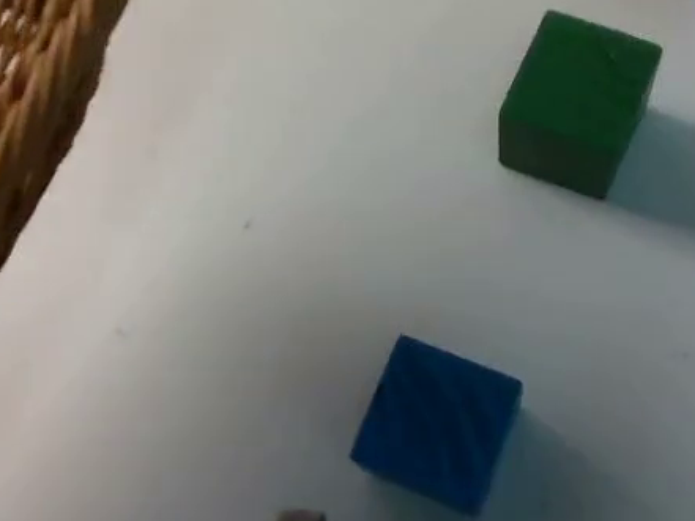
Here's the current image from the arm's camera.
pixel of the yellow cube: not in the image
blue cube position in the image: [438, 422]
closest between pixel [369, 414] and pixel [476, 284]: pixel [369, 414]
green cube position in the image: [580, 103]
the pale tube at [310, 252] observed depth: not in the image
